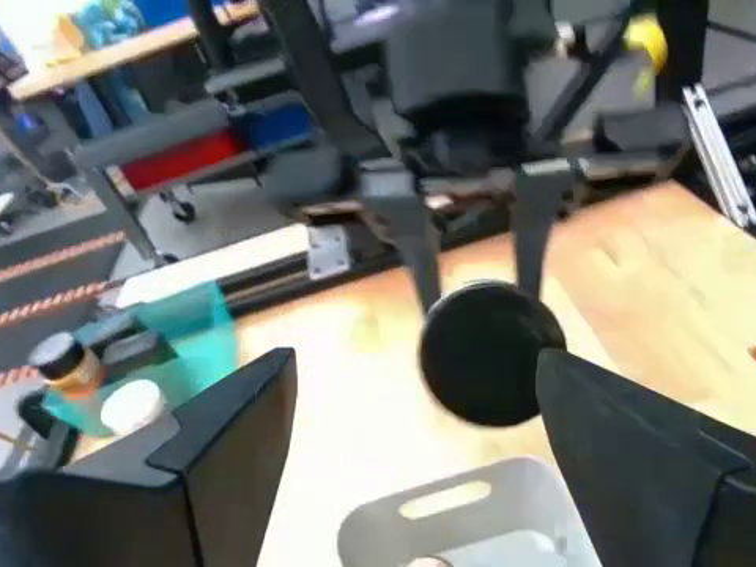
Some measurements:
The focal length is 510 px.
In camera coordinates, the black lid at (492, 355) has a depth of 184 mm.
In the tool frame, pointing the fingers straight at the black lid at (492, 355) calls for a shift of 34 mm right and 30 mm down.
